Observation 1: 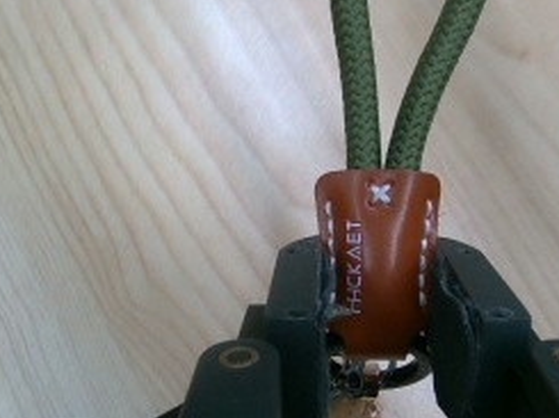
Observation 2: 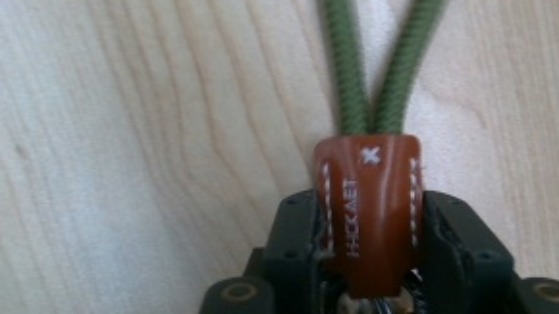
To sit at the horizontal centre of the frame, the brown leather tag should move left.
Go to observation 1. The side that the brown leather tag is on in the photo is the right.
